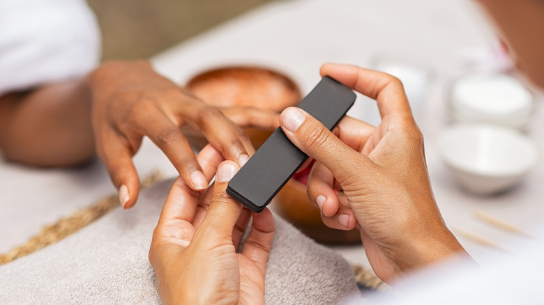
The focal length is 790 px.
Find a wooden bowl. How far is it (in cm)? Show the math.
Location: (310, 216)
Endpoints: (279, 192), (355, 244)
Apparent size = √((355 - 279)² + (244 - 192)²) = 92 px
Real size ≈ 7.2 cm
Depth = focal length × real size / apparent size = 790 × 7.2 / 92 = 61.8 cm
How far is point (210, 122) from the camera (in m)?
0.547
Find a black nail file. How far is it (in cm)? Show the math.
Location: (284, 151)
Endpoints: (240, 201), (344, 85)
Apparent size = √((344 - 240)² + (201 - 85)²) = 156 px
Real size ≈ 10.1 cm
Depth = focal length × real size / apparent size = 790 × 10.1 / 156 = 51.1 cm
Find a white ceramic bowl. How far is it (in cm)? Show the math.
Location: (487, 156)
Endpoints: (439, 148), (535, 163)
Apparent size = √((535 - 439)² + (163 - 148)²) = 97 px
Real size ≈ 8.7 cm
Depth = focal length × real size / apparent size = 790 × 8.7 / 97 = 70.9 cm
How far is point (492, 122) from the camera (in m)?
0.744
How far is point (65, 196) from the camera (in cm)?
69.3
